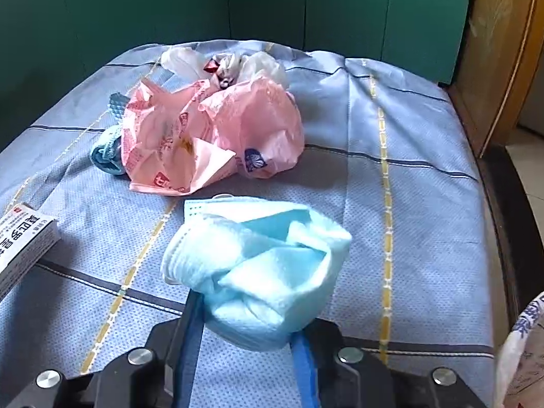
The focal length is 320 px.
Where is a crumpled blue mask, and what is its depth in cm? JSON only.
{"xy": [256, 264], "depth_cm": 10.0}
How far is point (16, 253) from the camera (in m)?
0.166
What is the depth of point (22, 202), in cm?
24.1
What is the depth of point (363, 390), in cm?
6.4
